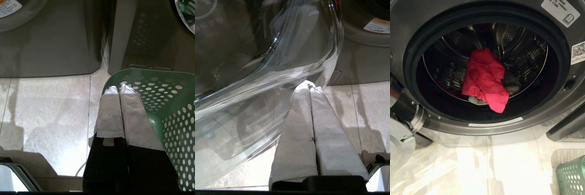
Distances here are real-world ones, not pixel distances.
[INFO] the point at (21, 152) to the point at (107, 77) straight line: 45.9cm
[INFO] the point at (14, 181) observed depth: 41.2cm
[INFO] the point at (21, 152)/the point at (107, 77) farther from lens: the point at (107, 77)
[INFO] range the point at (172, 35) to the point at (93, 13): 21.8cm
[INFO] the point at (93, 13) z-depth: 45.4cm
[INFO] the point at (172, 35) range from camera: 46.0cm
